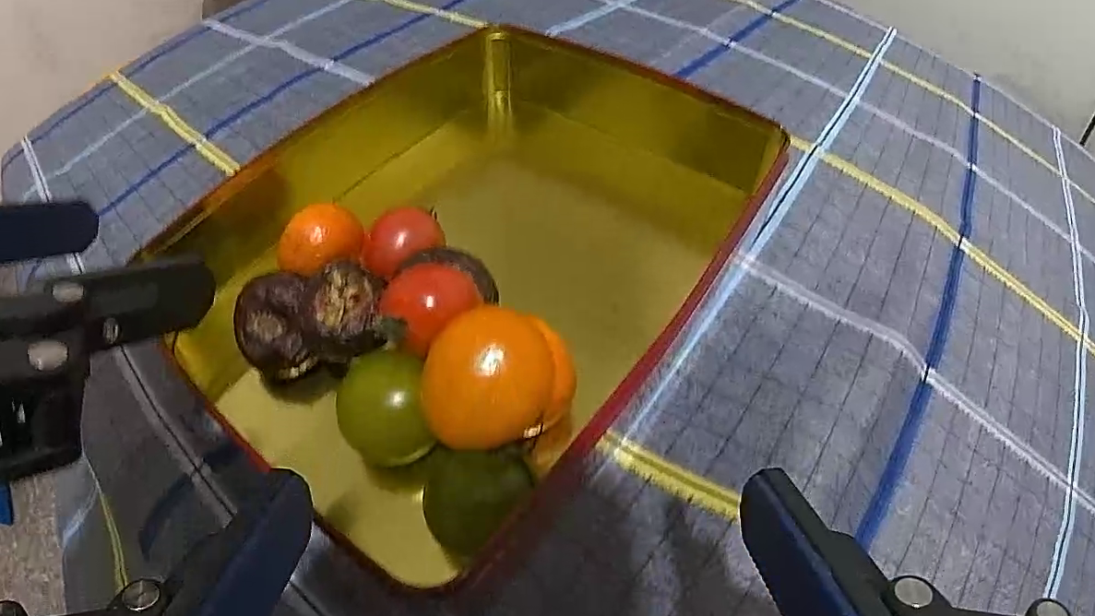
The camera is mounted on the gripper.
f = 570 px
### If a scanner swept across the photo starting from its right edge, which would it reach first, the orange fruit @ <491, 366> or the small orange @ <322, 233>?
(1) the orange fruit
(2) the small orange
(1) the orange fruit

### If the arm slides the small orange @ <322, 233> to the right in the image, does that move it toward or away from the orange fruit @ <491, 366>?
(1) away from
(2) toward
(2) toward

